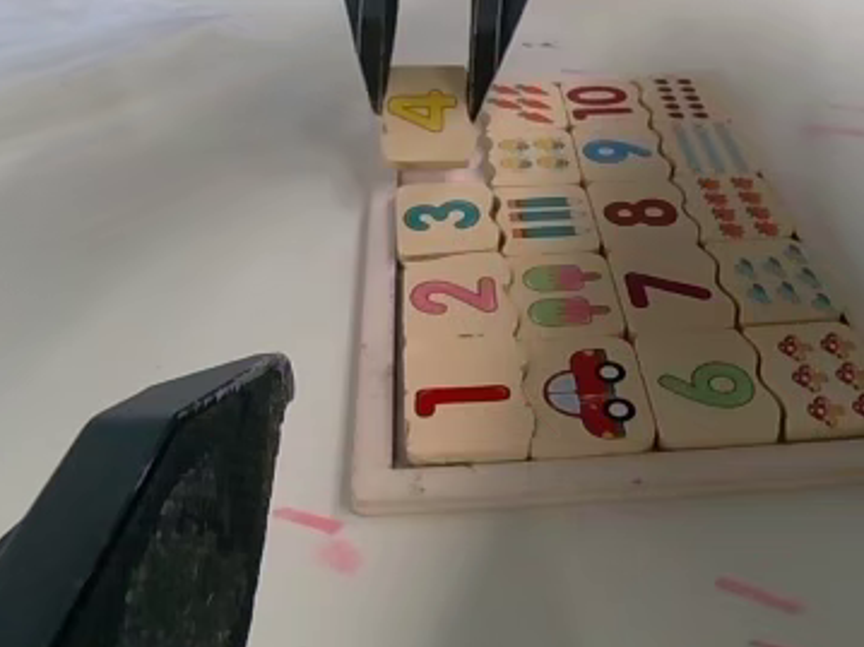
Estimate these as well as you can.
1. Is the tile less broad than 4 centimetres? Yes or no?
yes
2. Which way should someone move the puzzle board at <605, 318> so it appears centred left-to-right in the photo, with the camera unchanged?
left
